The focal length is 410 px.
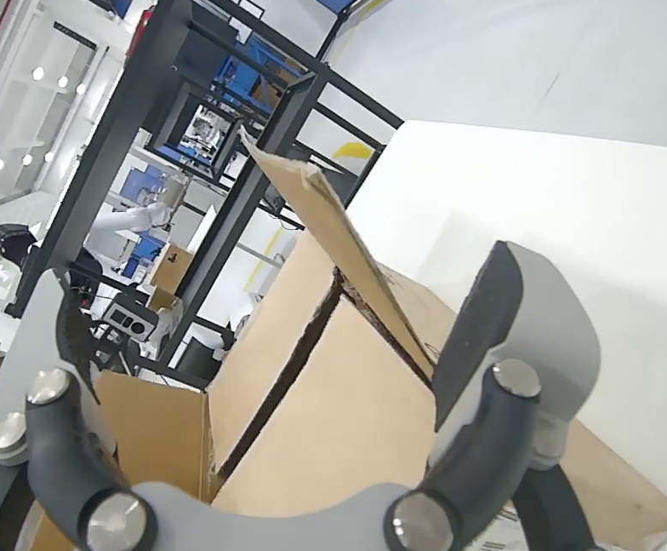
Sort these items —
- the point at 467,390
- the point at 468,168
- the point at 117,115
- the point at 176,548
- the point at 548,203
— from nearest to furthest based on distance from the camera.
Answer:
1. the point at 176,548
2. the point at 467,390
3. the point at 548,203
4. the point at 468,168
5. the point at 117,115

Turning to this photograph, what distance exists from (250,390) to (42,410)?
313 millimetres

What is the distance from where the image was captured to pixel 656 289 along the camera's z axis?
0.287m

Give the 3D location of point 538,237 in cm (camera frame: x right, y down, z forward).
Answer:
(18.5, -3.3, 39.0)

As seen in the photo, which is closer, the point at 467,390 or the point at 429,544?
the point at 429,544

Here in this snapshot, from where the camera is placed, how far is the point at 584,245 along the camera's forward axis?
0.347 m

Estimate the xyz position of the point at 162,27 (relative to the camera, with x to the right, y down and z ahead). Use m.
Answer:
(-0.315, -0.446, 0.673)

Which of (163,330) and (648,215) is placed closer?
(648,215)

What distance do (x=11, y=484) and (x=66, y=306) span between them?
39 millimetres

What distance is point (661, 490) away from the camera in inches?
9.60

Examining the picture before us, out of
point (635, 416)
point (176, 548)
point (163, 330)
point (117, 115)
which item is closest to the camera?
point (176, 548)

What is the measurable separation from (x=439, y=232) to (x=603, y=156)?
198 mm

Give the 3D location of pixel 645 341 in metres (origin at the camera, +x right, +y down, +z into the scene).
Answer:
(0.197, 0.043, 0.281)

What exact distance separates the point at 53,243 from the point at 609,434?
857 millimetres

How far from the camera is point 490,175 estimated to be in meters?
0.481

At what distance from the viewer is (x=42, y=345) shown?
0.085 meters

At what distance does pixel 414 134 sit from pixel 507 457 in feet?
2.238

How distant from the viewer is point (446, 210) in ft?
1.726

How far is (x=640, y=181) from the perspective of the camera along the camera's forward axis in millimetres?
324

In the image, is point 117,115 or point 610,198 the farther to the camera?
point 117,115

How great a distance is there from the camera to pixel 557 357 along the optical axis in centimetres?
8.2

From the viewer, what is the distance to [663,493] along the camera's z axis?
24.2 centimetres
